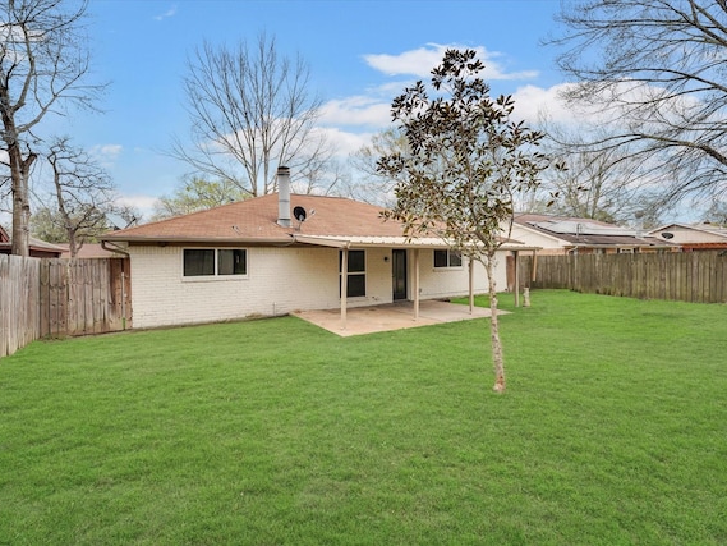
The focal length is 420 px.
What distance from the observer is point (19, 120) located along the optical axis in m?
13.5

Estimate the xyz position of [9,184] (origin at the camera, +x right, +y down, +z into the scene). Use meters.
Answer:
(-11.68, -2.92, 14.33)

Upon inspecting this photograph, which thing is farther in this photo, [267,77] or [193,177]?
[193,177]

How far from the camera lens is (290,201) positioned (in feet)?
46.0

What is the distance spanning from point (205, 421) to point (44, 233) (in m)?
43.9

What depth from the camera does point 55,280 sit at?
9.14 meters

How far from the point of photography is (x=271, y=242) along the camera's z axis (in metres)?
11.3

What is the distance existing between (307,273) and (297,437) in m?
8.57

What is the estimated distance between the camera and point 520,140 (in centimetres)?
482

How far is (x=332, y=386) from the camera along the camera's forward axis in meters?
5.41

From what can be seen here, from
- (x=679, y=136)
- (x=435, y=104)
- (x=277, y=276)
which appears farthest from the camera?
(x=277, y=276)

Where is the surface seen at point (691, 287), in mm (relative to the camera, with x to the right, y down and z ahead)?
(10610, 452, 13143)

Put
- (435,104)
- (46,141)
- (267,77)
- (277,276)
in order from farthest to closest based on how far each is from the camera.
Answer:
(267,77), (46,141), (277,276), (435,104)

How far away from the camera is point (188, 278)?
1049 centimetres

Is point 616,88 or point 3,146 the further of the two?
point 3,146

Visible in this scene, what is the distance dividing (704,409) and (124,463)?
220 inches

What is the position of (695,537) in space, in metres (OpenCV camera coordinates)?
(1.98, 1.58, 2.43)

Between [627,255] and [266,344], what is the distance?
44.2 feet

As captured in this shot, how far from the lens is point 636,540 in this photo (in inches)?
95.6

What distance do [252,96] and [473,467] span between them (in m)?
24.0

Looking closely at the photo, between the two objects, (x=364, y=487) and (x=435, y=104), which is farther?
(x=435, y=104)

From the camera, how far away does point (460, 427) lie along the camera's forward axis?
406 cm

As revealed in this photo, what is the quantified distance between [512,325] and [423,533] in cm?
770
